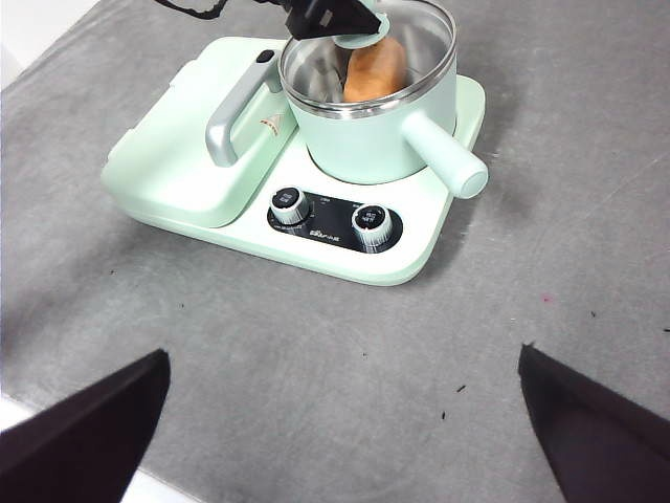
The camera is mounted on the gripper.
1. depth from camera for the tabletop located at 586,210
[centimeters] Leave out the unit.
44.3
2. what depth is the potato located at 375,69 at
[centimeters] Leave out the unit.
41.3
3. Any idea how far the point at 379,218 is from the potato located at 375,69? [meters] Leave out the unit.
0.131
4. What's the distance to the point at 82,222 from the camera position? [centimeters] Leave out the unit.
58.8
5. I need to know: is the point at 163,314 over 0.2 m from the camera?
yep
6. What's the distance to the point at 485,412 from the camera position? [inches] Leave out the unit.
14.3
